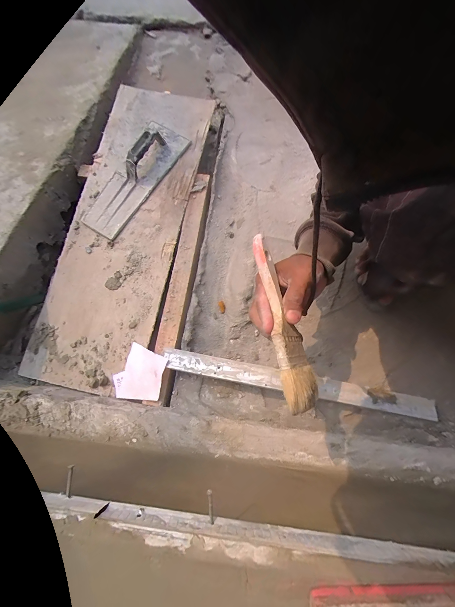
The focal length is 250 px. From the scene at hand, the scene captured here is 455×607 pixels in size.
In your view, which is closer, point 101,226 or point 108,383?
point 108,383

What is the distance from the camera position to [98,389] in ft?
1.561

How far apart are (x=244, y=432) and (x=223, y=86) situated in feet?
2.829

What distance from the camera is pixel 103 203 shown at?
21.48 inches

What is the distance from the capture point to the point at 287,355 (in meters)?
0.244

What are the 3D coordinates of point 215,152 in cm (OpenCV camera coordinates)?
(-3.1, -39.7, 64.8)

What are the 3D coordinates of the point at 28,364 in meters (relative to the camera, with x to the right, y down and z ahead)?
(-0.391, 0.120, 0.485)

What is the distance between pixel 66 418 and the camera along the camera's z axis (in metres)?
0.391

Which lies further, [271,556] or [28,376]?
[28,376]

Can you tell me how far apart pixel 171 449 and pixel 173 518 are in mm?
191

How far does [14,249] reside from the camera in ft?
1.600

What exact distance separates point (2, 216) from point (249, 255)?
1.599ft

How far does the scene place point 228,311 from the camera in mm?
480

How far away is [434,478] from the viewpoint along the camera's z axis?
0.356 metres

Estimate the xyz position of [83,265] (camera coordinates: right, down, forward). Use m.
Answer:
(-0.307, -0.081, 0.525)

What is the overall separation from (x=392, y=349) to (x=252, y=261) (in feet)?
1.016

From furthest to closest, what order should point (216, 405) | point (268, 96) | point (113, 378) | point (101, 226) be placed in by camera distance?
point (268, 96) > point (101, 226) > point (113, 378) > point (216, 405)

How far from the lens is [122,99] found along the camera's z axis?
62.4cm

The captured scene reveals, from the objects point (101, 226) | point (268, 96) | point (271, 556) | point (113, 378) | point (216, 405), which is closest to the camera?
point (271, 556)

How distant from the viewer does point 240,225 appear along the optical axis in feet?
1.756

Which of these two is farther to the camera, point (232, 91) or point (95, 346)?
point (232, 91)

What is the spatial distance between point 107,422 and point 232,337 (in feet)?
0.812

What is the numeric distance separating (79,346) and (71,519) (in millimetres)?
359
